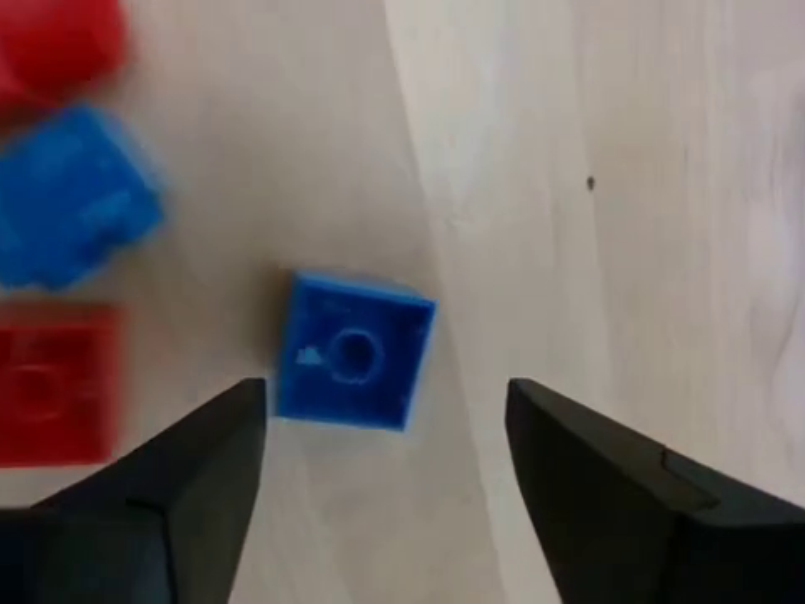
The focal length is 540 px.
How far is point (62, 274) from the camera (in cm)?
10.4
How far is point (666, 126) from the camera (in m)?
0.15
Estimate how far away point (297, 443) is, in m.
0.15
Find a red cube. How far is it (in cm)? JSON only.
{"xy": [29, 385], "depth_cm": 11.6}
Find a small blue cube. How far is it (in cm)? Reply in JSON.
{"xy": [354, 349], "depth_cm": 13.2}
